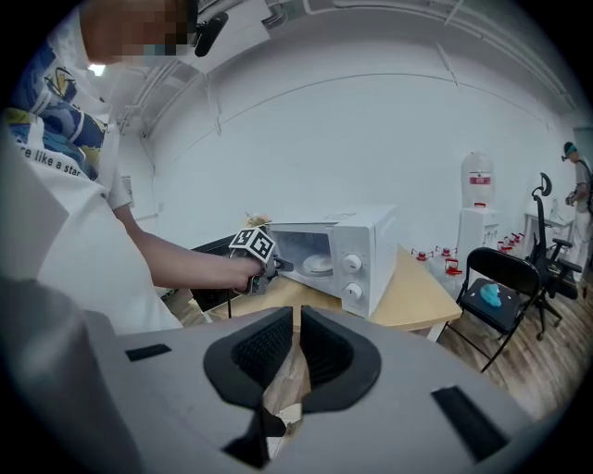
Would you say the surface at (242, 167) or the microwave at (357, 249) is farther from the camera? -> the surface at (242, 167)
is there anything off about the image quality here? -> it's a fisheye view with strong curved distortion and dark corners, and one person's face is pixelated.
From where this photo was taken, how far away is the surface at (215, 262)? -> 270 millimeters
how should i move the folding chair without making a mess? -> take the blue item off the seat first, then lift the chair by its frame.
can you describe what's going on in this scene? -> a person in a white apron is reaching toward a white microwave on a wooden table, holding a device with black and white markers on it. behind them is a plain white wall, with a water dispenser, some chairs and another person off to the right. a black gripper is in the foreground.
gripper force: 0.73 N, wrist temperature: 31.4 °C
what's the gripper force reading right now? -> the gripper force is reading 0.73 N.
